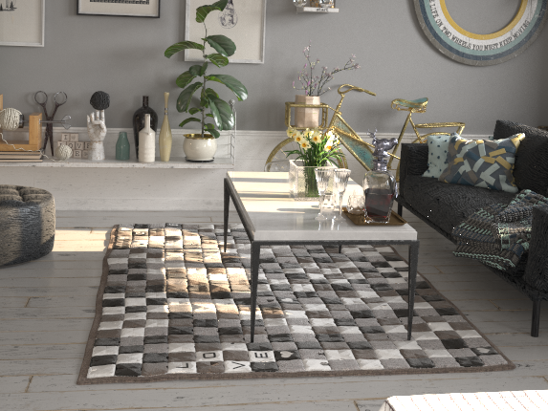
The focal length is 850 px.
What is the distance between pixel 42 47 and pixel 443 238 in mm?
3070

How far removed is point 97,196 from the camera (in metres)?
6.18

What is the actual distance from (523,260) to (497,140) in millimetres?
1453

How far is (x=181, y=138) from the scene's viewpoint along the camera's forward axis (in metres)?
6.17

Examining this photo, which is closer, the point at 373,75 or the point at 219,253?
the point at 219,253

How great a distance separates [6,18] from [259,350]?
341 cm

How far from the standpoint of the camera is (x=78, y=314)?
13.2ft

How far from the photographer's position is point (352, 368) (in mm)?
3476

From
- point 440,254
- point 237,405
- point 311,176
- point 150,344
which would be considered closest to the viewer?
point 237,405

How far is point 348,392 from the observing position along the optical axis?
10.8 feet

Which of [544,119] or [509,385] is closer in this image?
[509,385]

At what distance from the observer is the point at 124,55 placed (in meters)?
6.00

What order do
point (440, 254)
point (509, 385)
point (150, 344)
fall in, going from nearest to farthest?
point (509, 385) < point (150, 344) < point (440, 254)

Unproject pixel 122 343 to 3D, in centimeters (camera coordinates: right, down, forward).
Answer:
(-63, 57, 365)

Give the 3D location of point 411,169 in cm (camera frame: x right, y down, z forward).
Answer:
(94, -25, 579)

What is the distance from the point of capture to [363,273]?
476 cm

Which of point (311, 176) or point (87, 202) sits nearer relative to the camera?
point (311, 176)

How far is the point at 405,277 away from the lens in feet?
15.5

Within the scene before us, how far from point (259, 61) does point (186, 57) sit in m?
0.54

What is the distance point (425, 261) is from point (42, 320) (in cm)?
228

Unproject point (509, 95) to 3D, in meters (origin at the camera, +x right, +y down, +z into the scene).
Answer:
(1.82, -0.85, 6.46)

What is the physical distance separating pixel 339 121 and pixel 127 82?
155 cm

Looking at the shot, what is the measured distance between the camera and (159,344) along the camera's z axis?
3636mm
